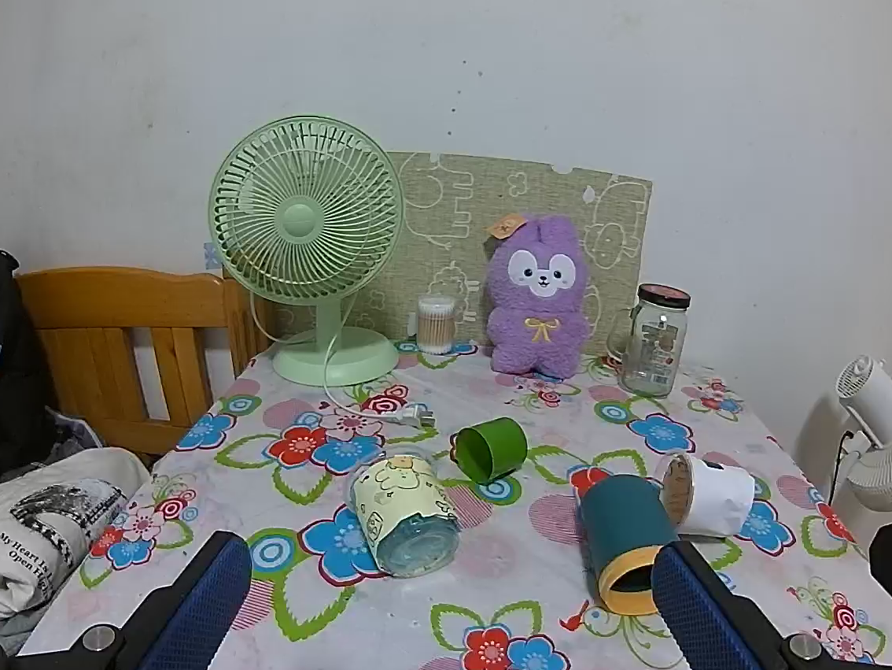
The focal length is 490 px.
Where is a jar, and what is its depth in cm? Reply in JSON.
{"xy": [660, 319], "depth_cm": 57.4}
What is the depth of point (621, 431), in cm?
53.1
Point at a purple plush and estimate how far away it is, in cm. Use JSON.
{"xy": [537, 272], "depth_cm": 61.7}
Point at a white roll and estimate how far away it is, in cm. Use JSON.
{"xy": [708, 500], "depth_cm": 33.5}
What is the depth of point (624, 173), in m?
0.621
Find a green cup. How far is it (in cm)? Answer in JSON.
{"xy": [489, 450], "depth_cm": 45.1}
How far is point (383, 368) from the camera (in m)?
0.637
